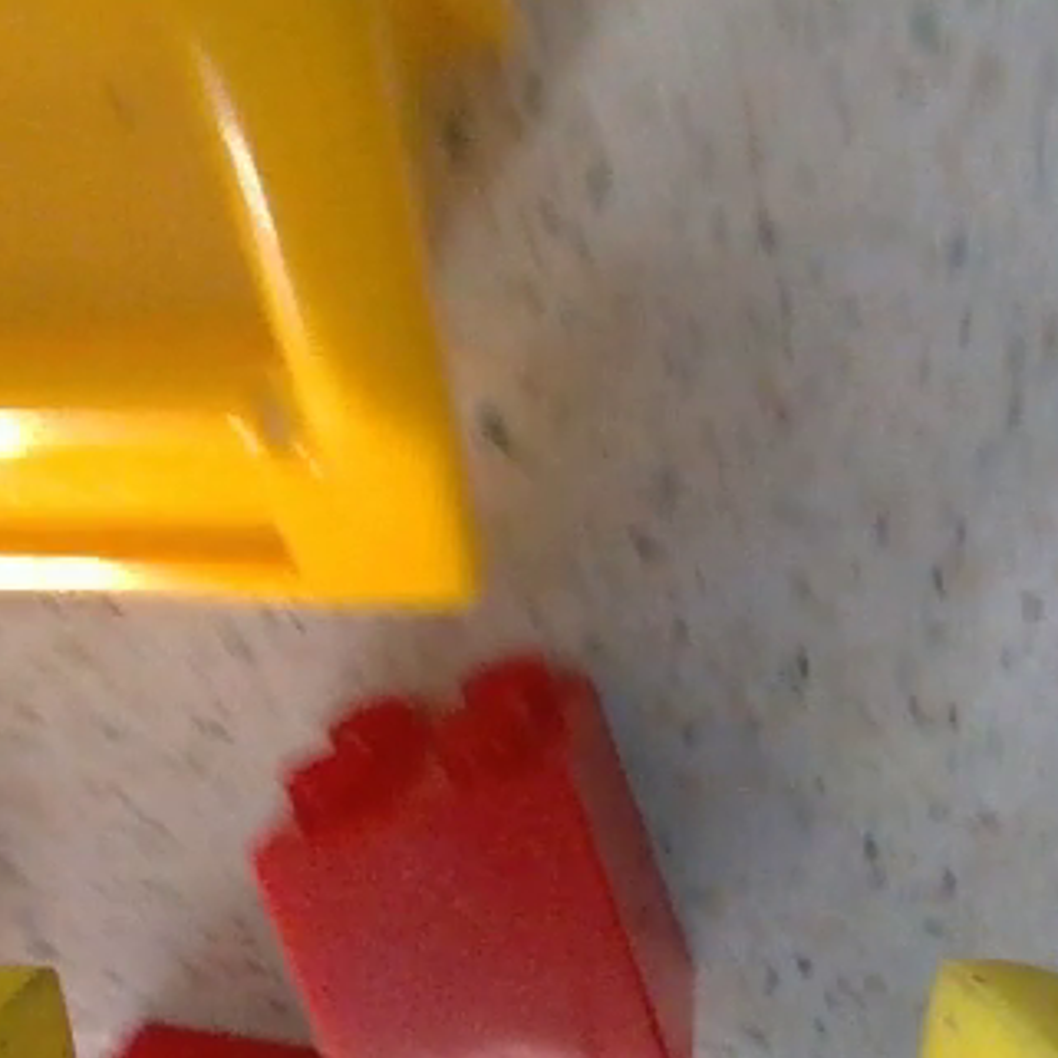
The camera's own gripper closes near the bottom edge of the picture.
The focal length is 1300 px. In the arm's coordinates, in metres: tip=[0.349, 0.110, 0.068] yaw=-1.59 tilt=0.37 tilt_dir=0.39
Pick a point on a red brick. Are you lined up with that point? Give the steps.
Red brick: pixel (486, 934)
Going straight down, the gripper lands at: (532, 896)
Error right in the picture: about -0.004 m
Error up in the picture: about -0.003 m
Picture right, in the arm's axes = (cos(yaw), sin(yaw)) = (cos(-1.59), sin(-1.59)) = (-0.019, -1.000)
Picture up, in the arm's axes = (-sin(yaw), cos(yaw)) = (1.000, -0.019)
Move = error right * picture right + error up * picture up = -0.004 * (-0.019, -1.000) + (-0.003) * (1.000, -0.019) = (-0.003, 0.004) m
Goal = tip + move = (0.349, 0.110) + (-0.003, 0.004) = (0.346, 0.114) m
Length of the move = sqrt((-0.003)^2 + 0.004^2) = 0.005 m
Lined up (within 0.02 m)? 0.005 < 0.02, so yes
